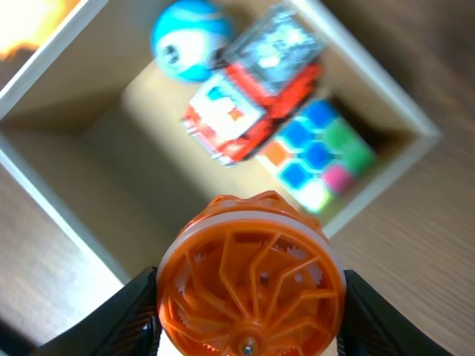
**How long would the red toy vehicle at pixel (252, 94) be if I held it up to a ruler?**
10.0 cm

